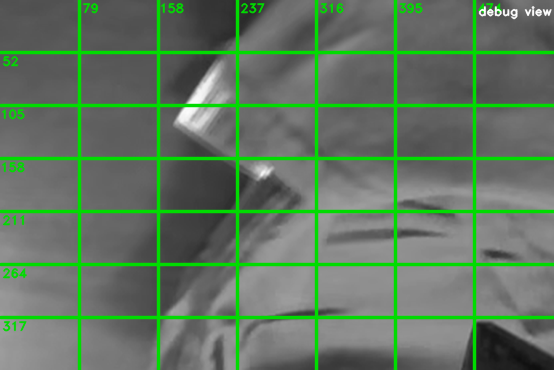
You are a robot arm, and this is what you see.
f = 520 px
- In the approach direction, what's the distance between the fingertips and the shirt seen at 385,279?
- 91 mm.
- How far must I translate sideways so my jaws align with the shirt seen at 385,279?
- 62 mm right.
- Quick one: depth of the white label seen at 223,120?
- 174 mm.
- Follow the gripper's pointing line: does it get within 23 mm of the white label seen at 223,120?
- Yes.
